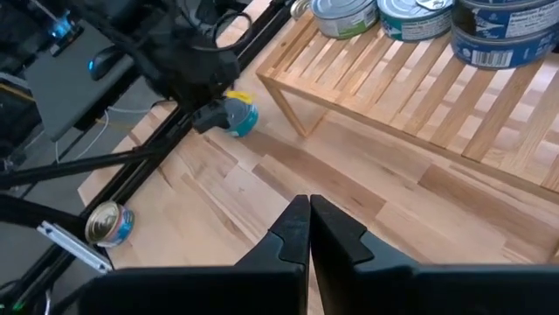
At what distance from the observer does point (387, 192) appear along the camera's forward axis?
1.354 ft

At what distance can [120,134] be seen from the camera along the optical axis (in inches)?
93.91

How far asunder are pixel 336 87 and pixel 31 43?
4.060m

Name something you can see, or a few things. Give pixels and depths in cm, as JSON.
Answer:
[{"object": "blue-lidded tin", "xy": [240, 118], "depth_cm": 50.6}]

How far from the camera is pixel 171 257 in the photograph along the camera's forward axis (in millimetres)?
509

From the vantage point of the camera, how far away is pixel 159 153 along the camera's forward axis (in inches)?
24.97

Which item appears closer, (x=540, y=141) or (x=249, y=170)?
(x=540, y=141)

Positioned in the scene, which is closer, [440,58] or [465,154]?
[465,154]

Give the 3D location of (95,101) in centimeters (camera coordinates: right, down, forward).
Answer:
(-54.1, -16.0, 79.9)

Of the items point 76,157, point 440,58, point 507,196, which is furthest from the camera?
point 76,157

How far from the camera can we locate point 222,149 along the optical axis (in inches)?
23.13

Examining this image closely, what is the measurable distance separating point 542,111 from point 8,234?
3214 mm

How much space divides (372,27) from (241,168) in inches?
12.95

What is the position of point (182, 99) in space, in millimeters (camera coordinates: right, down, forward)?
(-164, -94, 451)

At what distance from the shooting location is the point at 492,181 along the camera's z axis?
0.365m

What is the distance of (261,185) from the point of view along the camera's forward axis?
50.5cm

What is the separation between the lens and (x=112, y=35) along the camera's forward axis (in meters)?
0.358
